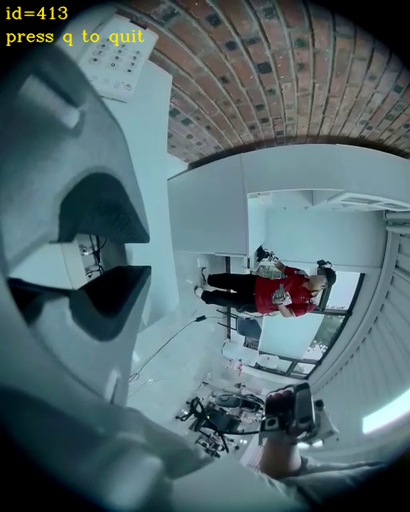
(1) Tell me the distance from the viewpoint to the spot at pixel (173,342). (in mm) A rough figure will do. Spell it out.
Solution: one thousand two hundred eighteen millimetres
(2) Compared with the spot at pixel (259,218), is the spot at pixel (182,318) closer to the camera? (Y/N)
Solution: N
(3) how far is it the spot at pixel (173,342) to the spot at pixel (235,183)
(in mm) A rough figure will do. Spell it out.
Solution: one thousand six hundred forty-nine millimetres
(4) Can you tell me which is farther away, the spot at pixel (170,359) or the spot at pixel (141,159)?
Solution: the spot at pixel (170,359)
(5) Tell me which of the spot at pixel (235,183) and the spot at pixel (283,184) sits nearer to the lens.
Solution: the spot at pixel (283,184)
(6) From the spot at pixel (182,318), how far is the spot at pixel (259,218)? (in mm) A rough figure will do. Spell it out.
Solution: one thousand three hundred fifty-eight millimetres
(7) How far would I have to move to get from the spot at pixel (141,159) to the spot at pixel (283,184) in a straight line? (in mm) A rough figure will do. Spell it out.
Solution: six hundred twenty-three millimetres
